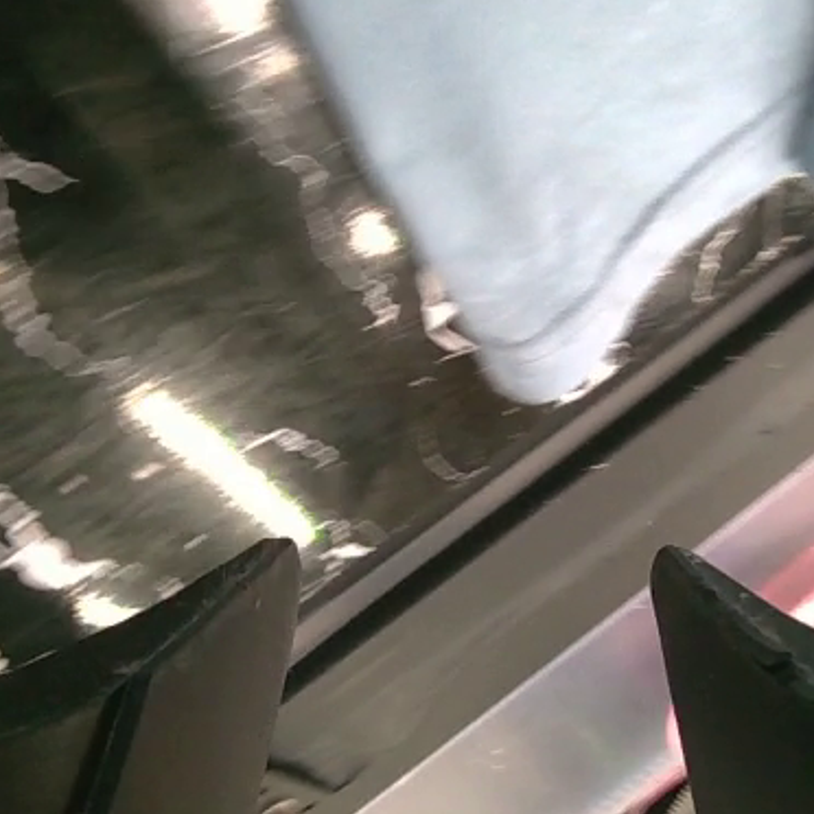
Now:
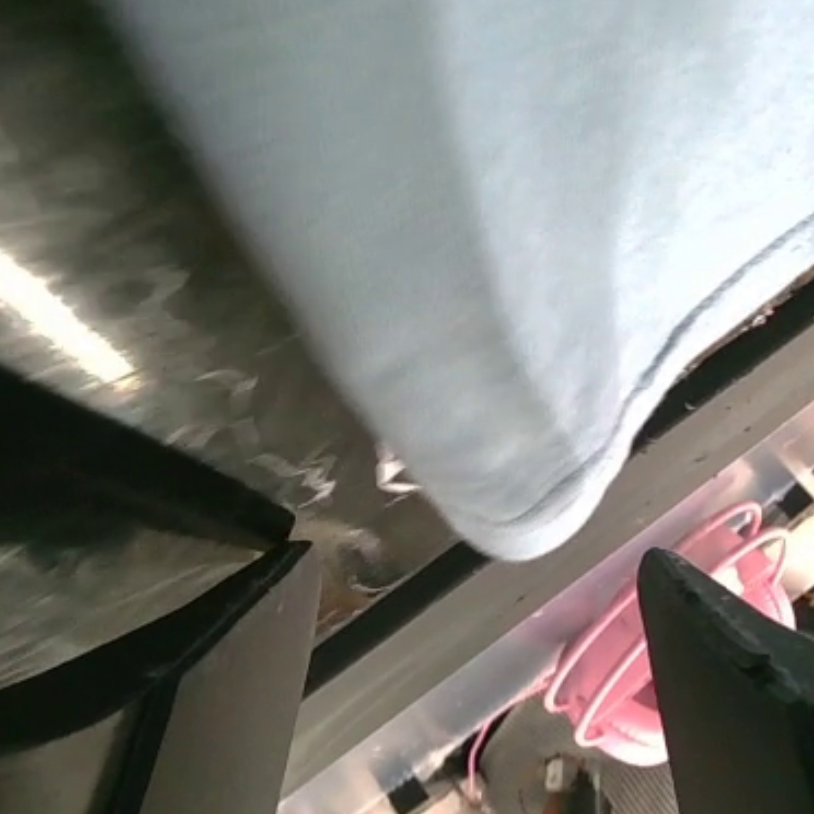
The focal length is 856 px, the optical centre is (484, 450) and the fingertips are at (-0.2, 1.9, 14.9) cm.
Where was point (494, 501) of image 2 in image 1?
[506, 319]
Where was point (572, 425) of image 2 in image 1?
[560, 257]
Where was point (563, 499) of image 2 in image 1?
[564, 331]
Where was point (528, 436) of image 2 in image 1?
[524, 261]
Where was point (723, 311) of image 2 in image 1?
[693, 200]
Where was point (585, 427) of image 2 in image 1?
[572, 261]
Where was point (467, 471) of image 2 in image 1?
[483, 291]
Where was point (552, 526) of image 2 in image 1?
[559, 356]
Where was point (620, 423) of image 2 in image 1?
[610, 278]
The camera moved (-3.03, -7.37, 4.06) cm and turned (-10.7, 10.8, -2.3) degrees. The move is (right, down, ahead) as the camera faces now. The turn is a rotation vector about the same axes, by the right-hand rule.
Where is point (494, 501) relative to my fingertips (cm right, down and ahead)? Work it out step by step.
Match in image 1: (506, 319)
Lens distortion: small
With the camera's turn undone = (506, 319) rotated by (10.7, -10.8, 2.3) degrees = (349, 143)
Disparity in y = 143 - 501 = -358 px
Pixels from centre = 143 - 450 = -307 px
Depth = (focal length * move down - pixels from centre * move ahead) / disparity = (856 * (-7.37) - (-307) * 4.06) / (-358) = (-6308.72 - (-1246.42)) / (-358) = -5062.3 / (-358) = 14.1 cm
Right of the camera = (x - centre x) * depth / focal length = (494 - 484) * 14.1 / 856 = 0.2 cm
Down from the camera = (y - centre y) * depth / focal length = (501 - 450) * 14.1 / 856 = 0.8 cm
Offset = (right, down, depth) - fingertips = (0.2, 0.8, 14.1) - (-0.2, 1.9, 14.9) = (0.4, -1.1, -0.8) cm
Is that point where the fingertips would close? maybe
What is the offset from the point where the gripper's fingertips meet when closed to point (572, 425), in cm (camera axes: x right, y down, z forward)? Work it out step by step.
Match in image 1: (560, 257)
Lens distortion: small
With the camera's turn undone = (560, 257) rotated by (10.7, -10.8, 2.3) degrees = (409, 79)
Disparity in y = 79 - 425 = -346 px
Pixels from centre = 79 - 450 = -371 px
Depth = (focal length * move down - pixels from centre * move ahead) / disparity = (856 * (-7.37) - (-371) * 4.06) / (-346) = (-6308.72 - (-1506.26)) / (-346) = -4802.46 / (-346) = 13.9 cm
Right of the camera = (x - centre x) * depth / focal length = (572 - 484) * 13.9 / 856 = 1.4 cm
Down from the camera = (y - centre y) * depth / focal length = (425 - 450) * 13.9 / 856 = -0.4 cm
Offset = (right, down, depth) - fingertips = (1.4, -0.4, 13.9) - (-0.2, 1.9, 14.9) = (1.6, -2.3, -1.0) cm
Is that point where the fingertips would close? no
